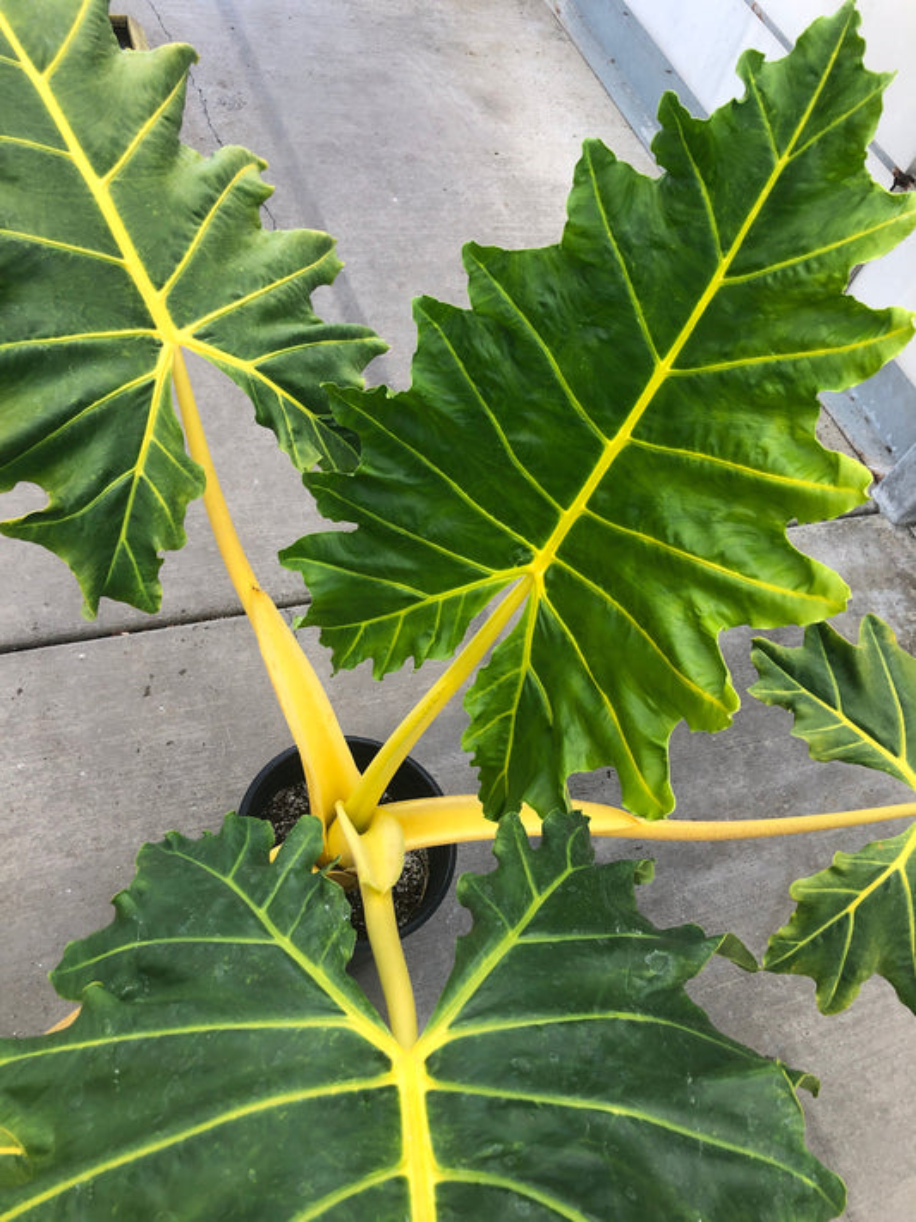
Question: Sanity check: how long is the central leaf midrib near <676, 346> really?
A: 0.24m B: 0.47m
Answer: B

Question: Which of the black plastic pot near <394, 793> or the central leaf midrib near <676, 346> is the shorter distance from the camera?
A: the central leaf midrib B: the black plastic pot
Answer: A

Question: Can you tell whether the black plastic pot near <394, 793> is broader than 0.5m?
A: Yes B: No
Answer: B

